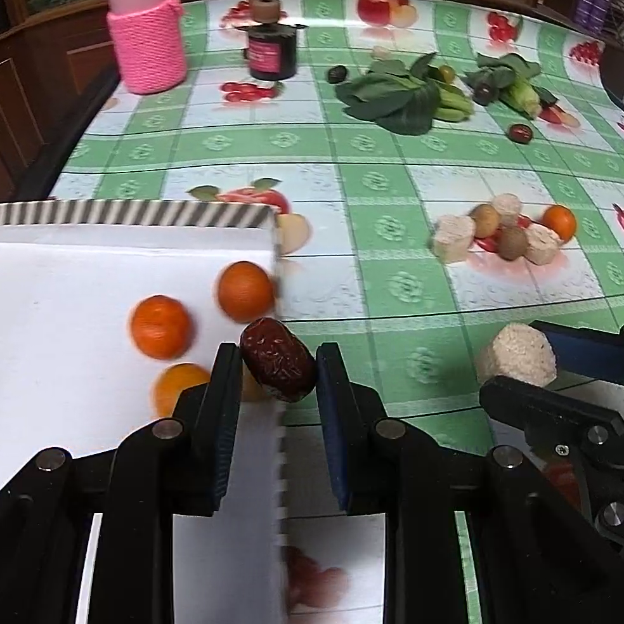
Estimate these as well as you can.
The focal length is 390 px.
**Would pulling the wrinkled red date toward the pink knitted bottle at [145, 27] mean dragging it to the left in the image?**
yes

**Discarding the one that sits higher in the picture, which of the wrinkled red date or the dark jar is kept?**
the wrinkled red date

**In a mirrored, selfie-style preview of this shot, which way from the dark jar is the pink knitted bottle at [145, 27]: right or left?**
right

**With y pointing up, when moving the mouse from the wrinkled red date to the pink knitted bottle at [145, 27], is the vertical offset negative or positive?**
positive

